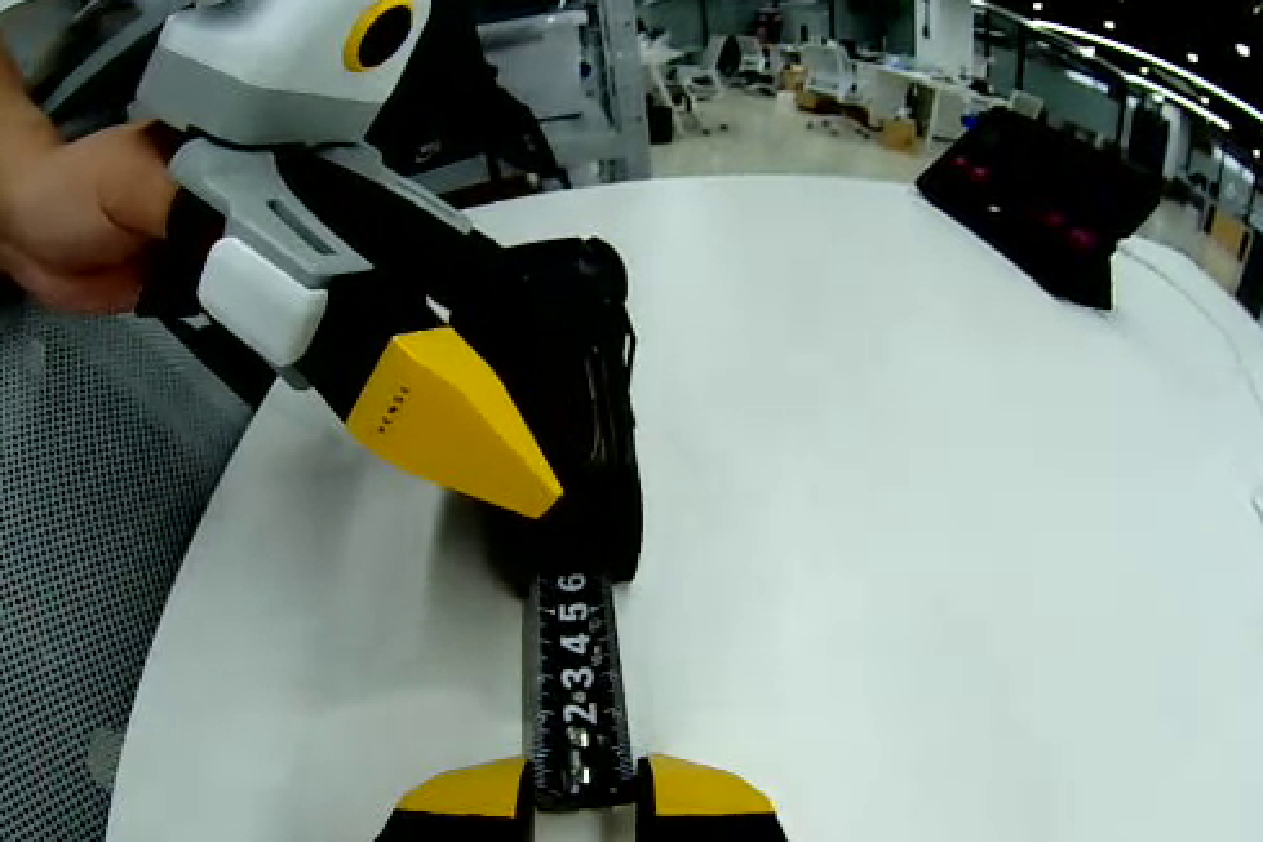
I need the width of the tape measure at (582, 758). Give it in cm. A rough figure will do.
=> 2
